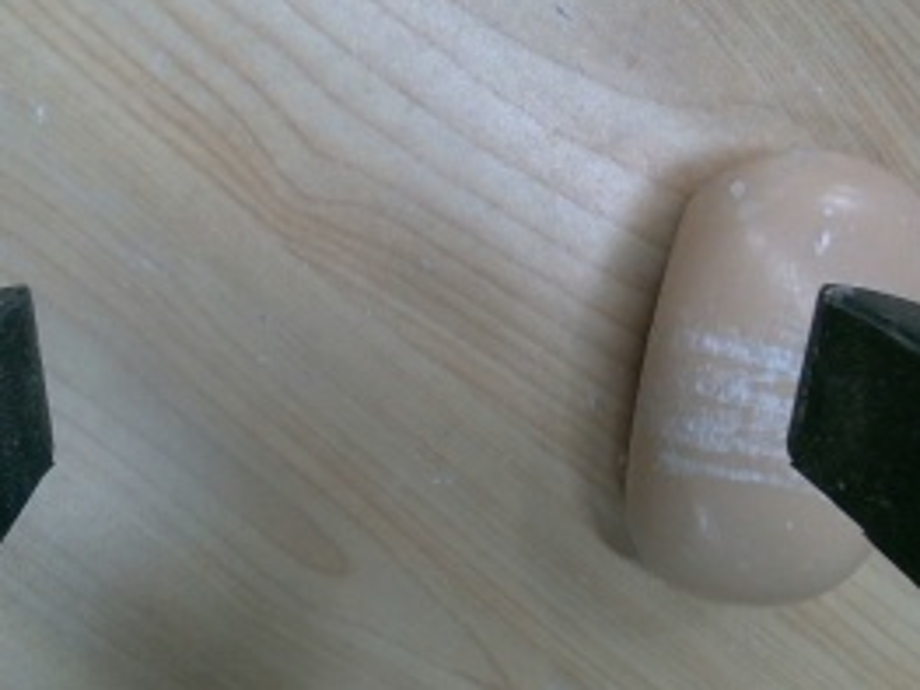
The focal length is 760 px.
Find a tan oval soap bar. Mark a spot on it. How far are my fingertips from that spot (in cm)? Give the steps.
Where the fingertips would meet: pixel (436, 331), depth ≈ 11.2 cm
Tan oval soap bar: pixel (802, 222), depth ≈ 13.7 cm
Ahead = object depth - fingertip depth = 13.7 - 11.2 = 2.5 cm
Right of the fingertips ≈ 6.8 cm
Down from the fingertips ≈ -1.8 cm
Straight-line distance = sqrt(ahead^2 + right^2 + down^2) = sqrt(2.5^2 + 6.8^2 + (-1.8)^2) = 7.5 cm
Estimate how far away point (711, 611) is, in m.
0.173
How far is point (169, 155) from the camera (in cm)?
14.8
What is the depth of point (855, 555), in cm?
14.7
